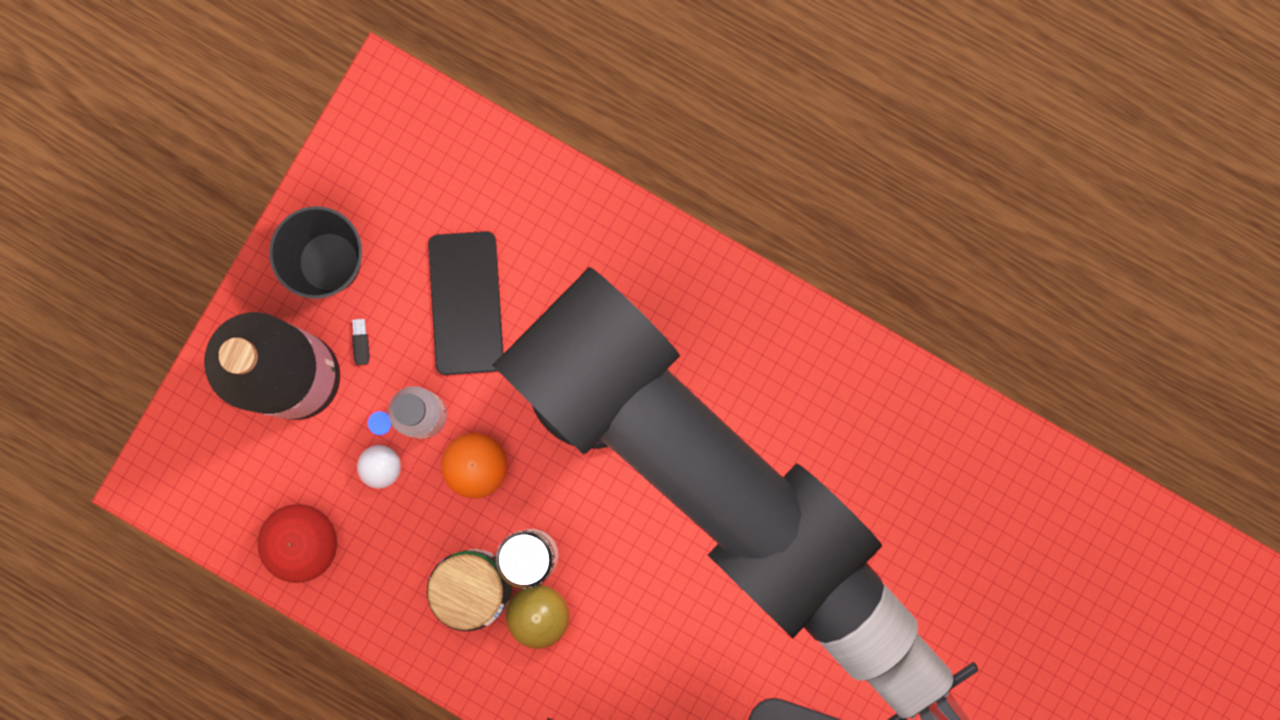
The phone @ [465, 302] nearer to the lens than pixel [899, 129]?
yes

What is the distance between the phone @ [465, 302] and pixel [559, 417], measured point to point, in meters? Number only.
0.60

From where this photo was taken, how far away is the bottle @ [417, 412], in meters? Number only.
1.98

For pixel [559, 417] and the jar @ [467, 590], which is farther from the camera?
jar @ [467, 590]

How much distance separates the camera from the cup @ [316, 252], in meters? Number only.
2.11

